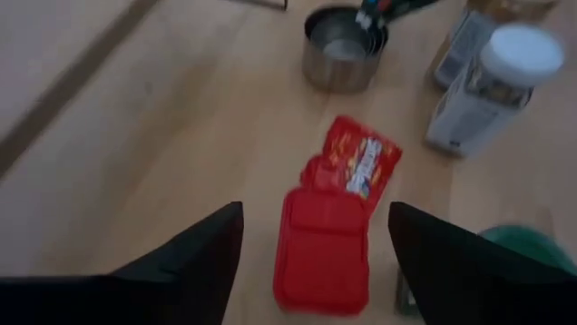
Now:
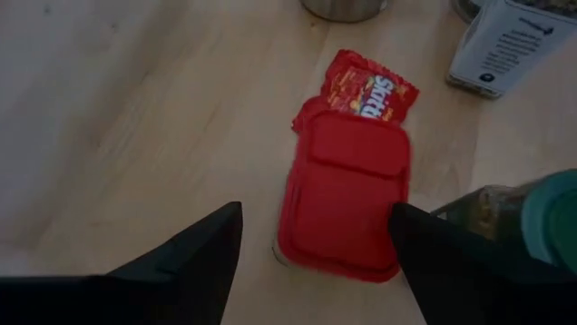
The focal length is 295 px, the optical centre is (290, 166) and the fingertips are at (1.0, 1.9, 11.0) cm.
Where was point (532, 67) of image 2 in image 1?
[487, 137]
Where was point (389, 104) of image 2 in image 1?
[379, 163]
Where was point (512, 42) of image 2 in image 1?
[471, 119]
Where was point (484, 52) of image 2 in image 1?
[451, 125]
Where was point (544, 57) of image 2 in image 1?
[495, 130]
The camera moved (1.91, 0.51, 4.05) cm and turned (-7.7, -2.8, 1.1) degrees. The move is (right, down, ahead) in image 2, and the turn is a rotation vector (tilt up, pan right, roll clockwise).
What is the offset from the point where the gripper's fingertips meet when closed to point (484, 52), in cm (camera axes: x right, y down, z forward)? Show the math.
In image 1: (451, 125)
Lens distortion: small
With the camera's turn undone = (451, 125) rotated by (7.7, 2.8, -1.1) degrees = (474, 78)
Parallax in y = 78 - 52 = 26 px
Pixels from centre = 78 - 166 = -88 px
Depth = (focal length * move down - pixels from centre * move ahead) / parallax = (295 * 0.51 - (-88) * 4.05) / 26 = (150.45 - (-356.4)) / 26 = 506.85 / 26 = 19.5 cm
Right of the camera ≈ 13.0 cm
Down from the camera ≈ -7.7 cm
From the fingertips = (right, down, depth) - fingertips = (13.0, -7.7, 19.5) - (1.0, 1.9, 11.0) = (12.0, -9.6, 8.5) cm
If I closed now, would that point be between the fingertips? no
